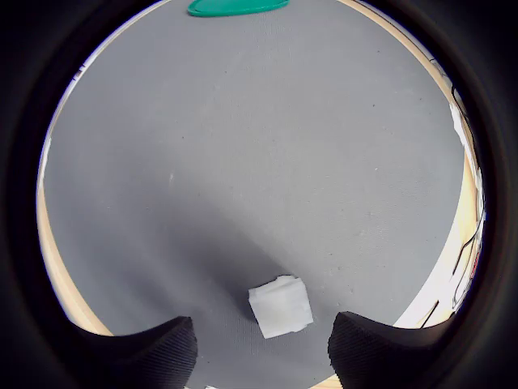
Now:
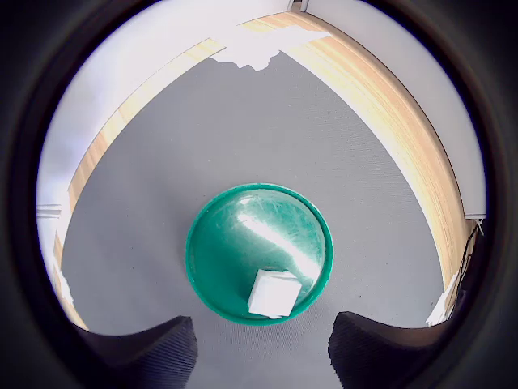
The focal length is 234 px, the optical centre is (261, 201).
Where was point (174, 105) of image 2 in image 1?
out of view
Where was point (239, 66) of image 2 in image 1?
out of view
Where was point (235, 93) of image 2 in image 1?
out of view
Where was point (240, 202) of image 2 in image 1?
out of view
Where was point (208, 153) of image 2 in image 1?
out of view
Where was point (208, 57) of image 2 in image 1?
out of view
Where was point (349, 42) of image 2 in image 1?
out of view
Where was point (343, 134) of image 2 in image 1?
out of view
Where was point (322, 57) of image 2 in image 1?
out of view
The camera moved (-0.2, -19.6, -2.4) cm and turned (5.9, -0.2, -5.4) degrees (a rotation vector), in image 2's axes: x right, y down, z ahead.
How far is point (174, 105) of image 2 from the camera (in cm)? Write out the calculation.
In image 1: out of view, so can't triangulate
Depth by eye ≈ 13.6 cm
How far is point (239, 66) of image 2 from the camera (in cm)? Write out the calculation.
In image 1: out of view, so can't triangulate
Depth by eye ≈ 14.0 cm
